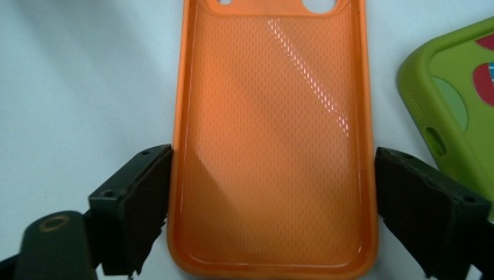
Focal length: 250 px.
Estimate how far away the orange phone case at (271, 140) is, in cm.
8.6
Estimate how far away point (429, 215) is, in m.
0.065
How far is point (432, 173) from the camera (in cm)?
6.9
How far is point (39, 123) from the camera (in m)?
0.110
